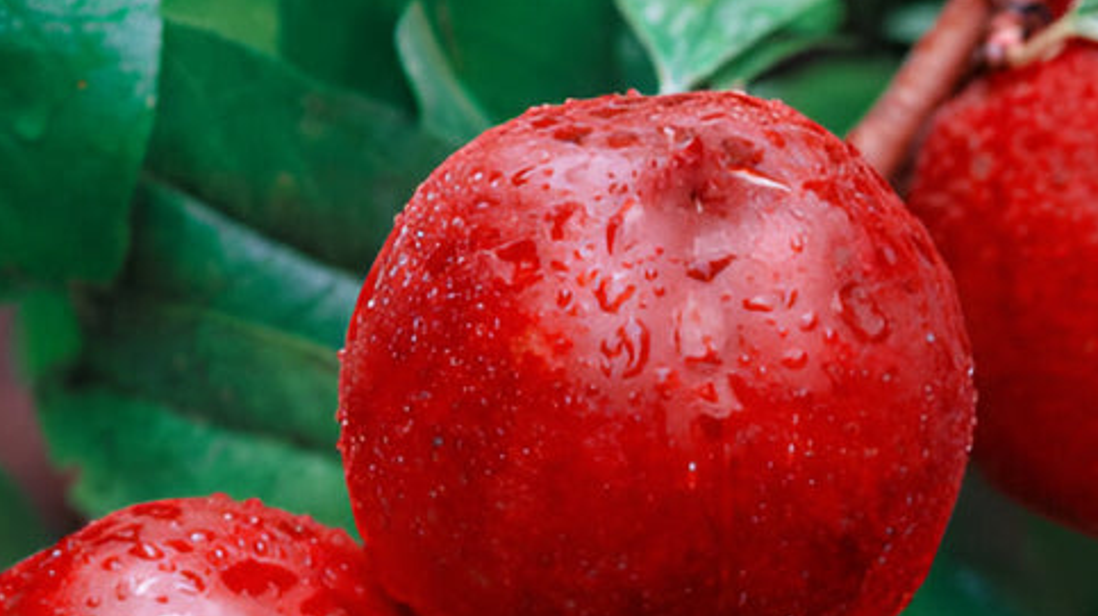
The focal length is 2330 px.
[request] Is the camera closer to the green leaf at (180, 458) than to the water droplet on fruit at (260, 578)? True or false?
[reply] False.
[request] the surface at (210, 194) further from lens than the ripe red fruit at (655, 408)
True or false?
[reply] True.
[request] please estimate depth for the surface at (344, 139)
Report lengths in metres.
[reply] Depth: 0.286 m.
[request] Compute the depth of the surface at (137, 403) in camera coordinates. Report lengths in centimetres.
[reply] About 30.8 cm from the camera.
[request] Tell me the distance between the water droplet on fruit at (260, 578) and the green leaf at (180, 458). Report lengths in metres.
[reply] 0.077 m or so.
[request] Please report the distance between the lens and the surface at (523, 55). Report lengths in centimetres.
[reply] Its depth is about 31.0 cm.
